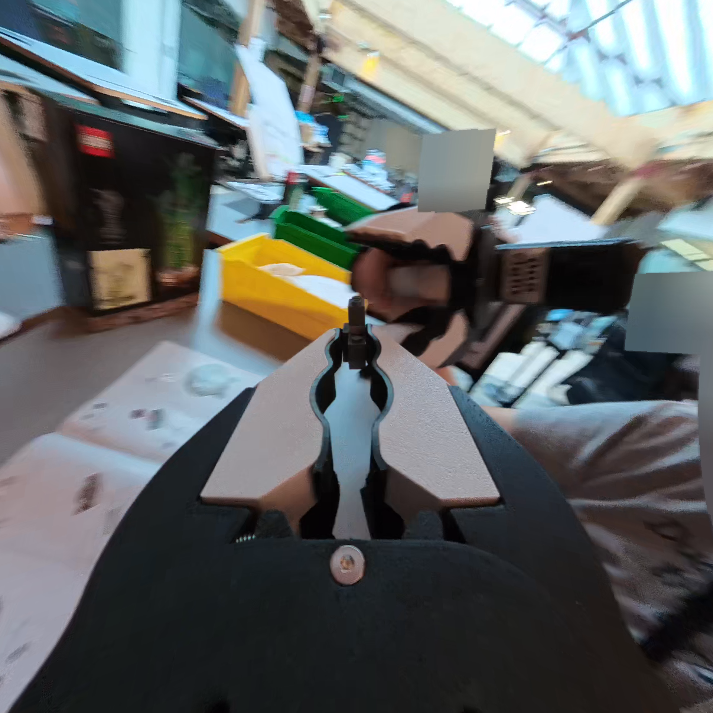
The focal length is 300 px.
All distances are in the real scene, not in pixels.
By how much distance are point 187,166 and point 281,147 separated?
1103mm

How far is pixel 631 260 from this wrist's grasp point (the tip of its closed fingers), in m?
0.17

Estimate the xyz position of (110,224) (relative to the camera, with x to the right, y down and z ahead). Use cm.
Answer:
(-29.9, -16.0, 36.3)

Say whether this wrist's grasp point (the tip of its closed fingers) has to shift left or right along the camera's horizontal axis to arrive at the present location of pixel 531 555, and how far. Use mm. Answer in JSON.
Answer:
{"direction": "right", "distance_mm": 33}

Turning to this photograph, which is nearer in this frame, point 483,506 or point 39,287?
point 483,506

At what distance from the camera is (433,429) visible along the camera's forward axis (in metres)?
0.08

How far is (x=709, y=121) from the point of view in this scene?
4.32 metres

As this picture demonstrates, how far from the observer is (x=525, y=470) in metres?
0.07

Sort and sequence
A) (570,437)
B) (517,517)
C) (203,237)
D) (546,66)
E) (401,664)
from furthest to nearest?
(546,66) → (203,237) → (570,437) → (517,517) → (401,664)

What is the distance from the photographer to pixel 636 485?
0.28 m

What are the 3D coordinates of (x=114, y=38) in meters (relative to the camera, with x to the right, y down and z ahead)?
(-3.410, -4.483, 4.216)

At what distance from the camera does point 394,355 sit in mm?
110

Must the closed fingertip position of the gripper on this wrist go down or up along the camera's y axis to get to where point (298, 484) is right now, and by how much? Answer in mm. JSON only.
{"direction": "down", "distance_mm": 43}

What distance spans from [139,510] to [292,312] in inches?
21.78

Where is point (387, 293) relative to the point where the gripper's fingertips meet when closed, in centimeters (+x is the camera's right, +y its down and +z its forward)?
(2.4, -3.4, 7.8)

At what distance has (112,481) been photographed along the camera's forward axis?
0.923ft

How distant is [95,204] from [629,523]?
0.64 meters

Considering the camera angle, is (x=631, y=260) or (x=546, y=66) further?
(x=546, y=66)

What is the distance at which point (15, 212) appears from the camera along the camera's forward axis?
0.32 metres

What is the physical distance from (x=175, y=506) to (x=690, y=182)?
7.70m

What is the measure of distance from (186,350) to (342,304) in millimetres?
306

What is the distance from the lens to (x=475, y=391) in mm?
2329

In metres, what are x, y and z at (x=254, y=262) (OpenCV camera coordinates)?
(-0.247, -0.226, 0.722)

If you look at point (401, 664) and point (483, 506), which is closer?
point (401, 664)

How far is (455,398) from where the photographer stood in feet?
0.30

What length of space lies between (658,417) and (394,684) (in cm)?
39.2

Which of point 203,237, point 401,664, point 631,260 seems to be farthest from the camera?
point 203,237
